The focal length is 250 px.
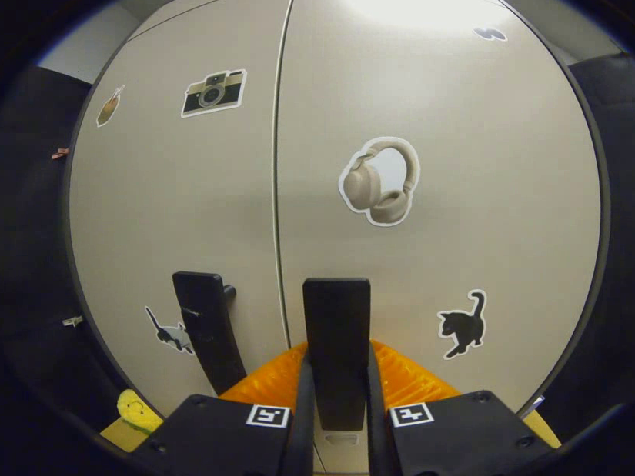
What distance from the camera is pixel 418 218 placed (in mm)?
126

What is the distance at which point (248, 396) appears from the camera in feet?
0.256

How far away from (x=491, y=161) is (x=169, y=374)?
13.05 inches

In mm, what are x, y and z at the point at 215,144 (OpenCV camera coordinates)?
(-64, -65, 134)

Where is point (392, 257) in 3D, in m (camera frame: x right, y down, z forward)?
(0.041, 0.012, 0.130)

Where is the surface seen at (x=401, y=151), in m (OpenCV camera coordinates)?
(0.045, -0.054, 0.121)

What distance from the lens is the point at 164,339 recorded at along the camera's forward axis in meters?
0.164

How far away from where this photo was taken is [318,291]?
0.104m

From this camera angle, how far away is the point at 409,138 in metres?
0.120

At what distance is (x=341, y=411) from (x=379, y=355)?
0.046 meters

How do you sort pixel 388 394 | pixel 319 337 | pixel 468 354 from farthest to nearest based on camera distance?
pixel 468 354 → pixel 319 337 → pixel 388 394

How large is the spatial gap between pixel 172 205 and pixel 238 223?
0.175 ft

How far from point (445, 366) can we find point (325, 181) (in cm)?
16.4

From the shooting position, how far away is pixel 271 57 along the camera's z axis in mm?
121

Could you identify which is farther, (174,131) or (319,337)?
(174,131)

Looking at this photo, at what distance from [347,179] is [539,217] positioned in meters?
0.133

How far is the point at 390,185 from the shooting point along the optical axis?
125 mm

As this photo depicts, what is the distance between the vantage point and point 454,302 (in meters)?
0.129

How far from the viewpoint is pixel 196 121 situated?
0.133 meters

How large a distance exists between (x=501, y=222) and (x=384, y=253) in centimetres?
7.8

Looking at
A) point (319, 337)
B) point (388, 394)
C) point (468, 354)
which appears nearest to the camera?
point (388, 394)

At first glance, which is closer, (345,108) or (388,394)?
(388,394)

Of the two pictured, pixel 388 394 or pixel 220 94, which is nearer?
pixel 388 394
